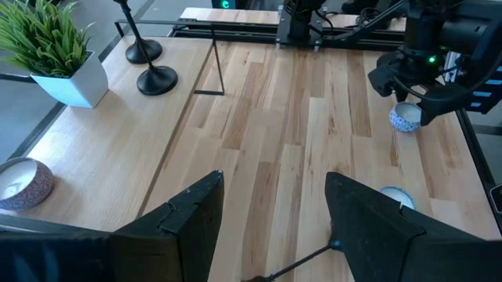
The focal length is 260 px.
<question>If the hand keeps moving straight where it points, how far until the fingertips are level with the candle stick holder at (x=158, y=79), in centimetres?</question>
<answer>34 centimetres</answer>
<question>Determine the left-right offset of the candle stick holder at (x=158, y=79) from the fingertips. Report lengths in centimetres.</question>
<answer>17 centimetres to the left</answer>
